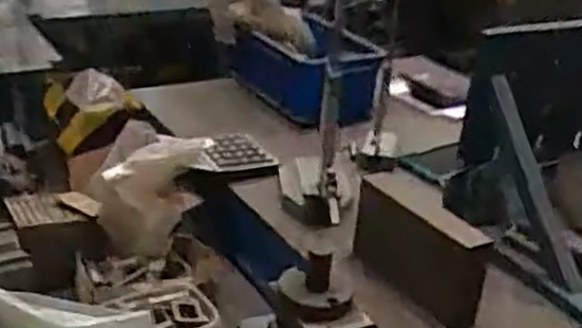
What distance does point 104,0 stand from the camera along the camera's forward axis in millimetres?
2374

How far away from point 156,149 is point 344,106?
0.49m

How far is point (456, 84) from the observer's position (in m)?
1.68

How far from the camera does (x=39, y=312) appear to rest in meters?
0.96

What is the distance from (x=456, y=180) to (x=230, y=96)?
58.8cm

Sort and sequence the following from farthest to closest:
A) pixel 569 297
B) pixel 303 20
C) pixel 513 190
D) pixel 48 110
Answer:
pixel 303 20 → pixel 48 110 → pixel 513 190 → pixel 569 297

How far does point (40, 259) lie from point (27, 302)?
16.1 centimetres

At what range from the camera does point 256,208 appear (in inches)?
49.20

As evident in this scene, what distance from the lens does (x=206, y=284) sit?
1177mm

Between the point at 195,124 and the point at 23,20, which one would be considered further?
the point at 23,20

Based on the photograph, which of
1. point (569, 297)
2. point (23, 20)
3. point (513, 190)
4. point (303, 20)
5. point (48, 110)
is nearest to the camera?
point (569, 297)

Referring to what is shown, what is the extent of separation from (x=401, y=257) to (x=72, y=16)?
153.4 centimetres

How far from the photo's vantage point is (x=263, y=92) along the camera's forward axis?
1.64 m

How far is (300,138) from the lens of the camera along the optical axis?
60.69 inches

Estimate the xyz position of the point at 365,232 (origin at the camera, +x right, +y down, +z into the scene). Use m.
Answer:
(0.101, 0.092, 1.119)

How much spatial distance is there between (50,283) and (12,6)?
154.8cm

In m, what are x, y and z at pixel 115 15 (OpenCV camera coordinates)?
(-0.481, -0.406, 2.269)

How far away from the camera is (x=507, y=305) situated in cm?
104.1

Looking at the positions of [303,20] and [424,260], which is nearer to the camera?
[424,260]

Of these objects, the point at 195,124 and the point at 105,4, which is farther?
the point at 105,4

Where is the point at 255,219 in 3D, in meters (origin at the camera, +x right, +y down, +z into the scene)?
(-0.054, 0.084, 1.250)

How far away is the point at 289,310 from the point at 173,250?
26.4cm

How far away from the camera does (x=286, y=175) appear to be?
1.26 meters
